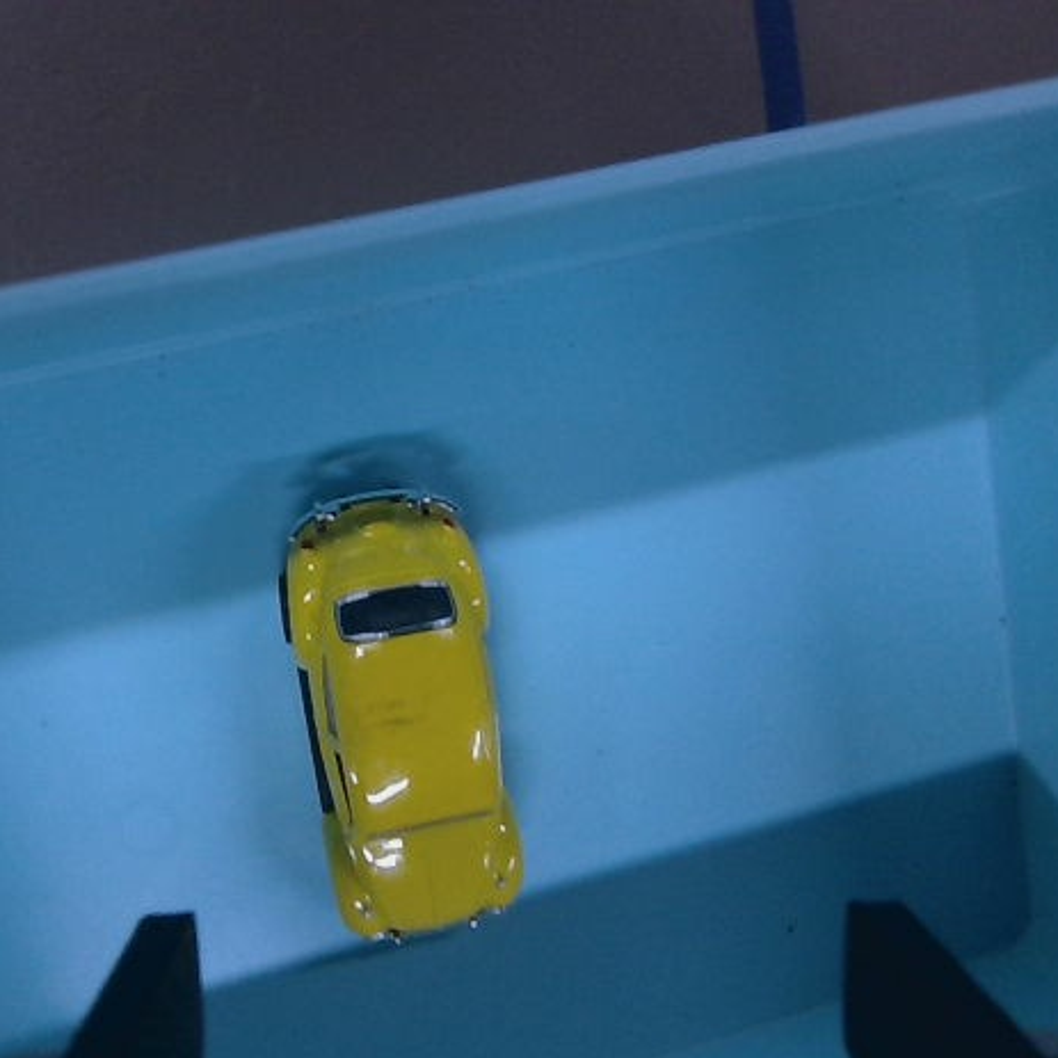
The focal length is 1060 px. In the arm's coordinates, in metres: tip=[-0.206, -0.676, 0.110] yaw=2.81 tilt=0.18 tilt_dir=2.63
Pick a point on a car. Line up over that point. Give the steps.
Car: at (382, 595)
Going straight down, the gripper lands at: (435, 772)
Gap right in the image ≈ -0.011 m
Gap up in the image ≈ 0.038 m
Image right, in the arm's axes = (cos(yaw), sin(yaw)) = (cos(2.81), sin(2.81)) = (-0.946, 0.326)
Image up, in the arm's axes = (-sin(yaw), cos(yaw)) = (-0.326, -0.946)
Move = gap right * image right + gap up * image up = -0.011 * (-0.946, 0.326) + 0.038 * (-0.326, -0.946) = (-0.002, -0.040) m
New position = tip + move = (-0.206, -0.676) + (-0.002, -0.040) = (-0.208, -0.716) m
Distance to move = sqrt((-0.002)^2 + (-0.040)^2) = 0.040 m
Lined up before the move (within 0.02 m)? 0.040 >= 0.02, so no
